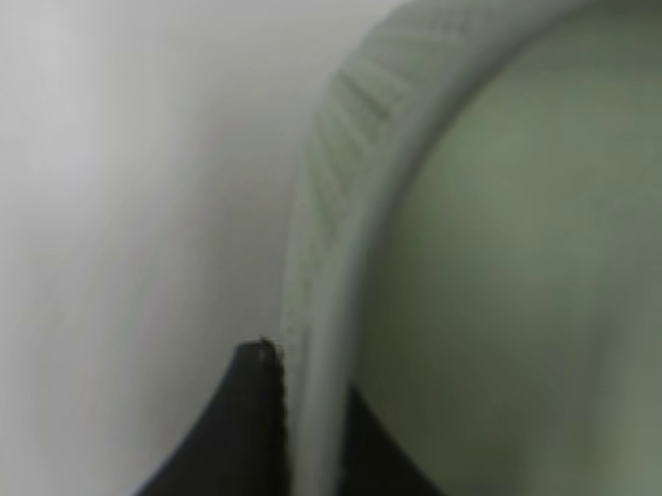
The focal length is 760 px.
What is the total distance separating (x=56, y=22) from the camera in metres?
0.20

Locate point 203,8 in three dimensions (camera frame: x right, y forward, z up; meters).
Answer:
(-0.036, 0.212, 0.068)

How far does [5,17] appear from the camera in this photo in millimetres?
201

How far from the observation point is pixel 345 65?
0.718 feet

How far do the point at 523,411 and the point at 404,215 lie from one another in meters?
0.05

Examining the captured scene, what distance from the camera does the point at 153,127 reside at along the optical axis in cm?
21.6

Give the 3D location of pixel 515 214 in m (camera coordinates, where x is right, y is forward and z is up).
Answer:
(0.040, 0.167, 0.007)

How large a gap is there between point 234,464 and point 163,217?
146mm

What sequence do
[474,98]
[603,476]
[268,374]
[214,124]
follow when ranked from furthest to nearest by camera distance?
[214,124] → [603,476] → [474,98] → [268,374]

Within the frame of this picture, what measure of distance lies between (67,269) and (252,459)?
0.495 ft

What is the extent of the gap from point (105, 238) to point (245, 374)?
128 millimetres

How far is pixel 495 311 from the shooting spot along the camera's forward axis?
6.72 inches

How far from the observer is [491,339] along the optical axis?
17.2cm

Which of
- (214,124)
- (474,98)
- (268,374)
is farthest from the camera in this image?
(214,124)

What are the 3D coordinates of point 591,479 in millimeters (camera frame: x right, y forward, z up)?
(60, 186, -54)

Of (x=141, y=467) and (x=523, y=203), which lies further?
(x=141, y=467)

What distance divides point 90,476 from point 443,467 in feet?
0.38

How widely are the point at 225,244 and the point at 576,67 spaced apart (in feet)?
0.36

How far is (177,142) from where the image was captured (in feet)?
0.71

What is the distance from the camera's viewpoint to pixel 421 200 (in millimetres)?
164

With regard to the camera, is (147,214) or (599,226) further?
(147,214)

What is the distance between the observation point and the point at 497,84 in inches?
6.41

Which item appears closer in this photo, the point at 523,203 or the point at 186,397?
the point at 523,203
